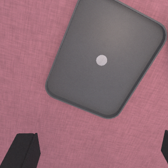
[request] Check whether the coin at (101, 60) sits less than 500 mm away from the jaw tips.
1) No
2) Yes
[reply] 2
